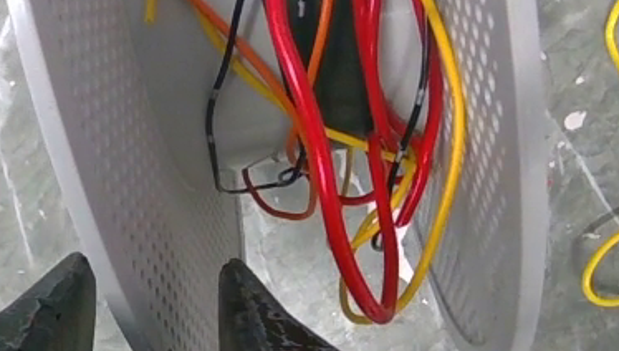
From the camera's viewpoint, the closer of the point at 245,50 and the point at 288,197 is the point at 245,50.
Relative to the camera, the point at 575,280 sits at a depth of 30.8 centimeters.
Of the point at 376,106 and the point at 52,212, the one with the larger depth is the point at 52,212.
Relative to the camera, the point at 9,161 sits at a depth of 29.5 centimeters.
